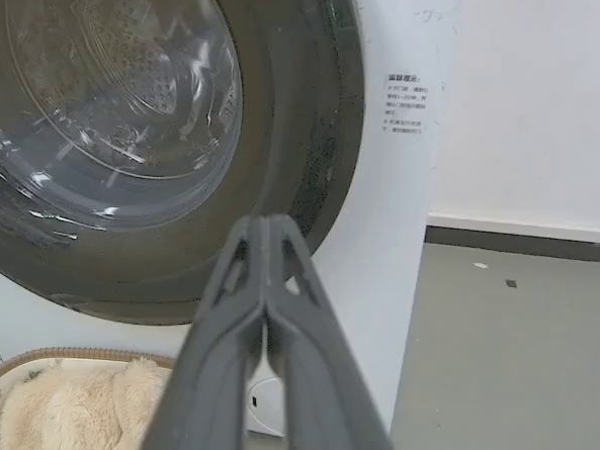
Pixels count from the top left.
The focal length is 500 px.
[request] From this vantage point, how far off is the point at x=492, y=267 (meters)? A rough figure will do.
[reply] 0.99 metres
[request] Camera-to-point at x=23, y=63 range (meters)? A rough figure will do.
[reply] 0.47 metres
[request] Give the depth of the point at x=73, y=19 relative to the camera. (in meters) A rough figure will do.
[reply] 0.44 metres
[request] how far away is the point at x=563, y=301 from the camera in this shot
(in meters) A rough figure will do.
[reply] 0.91 metres
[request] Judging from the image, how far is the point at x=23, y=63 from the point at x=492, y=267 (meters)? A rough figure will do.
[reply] 0.86 metres
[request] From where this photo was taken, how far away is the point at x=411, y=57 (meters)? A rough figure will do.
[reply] 0.36 metres
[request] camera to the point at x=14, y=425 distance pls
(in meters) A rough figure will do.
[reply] 0.53 metres
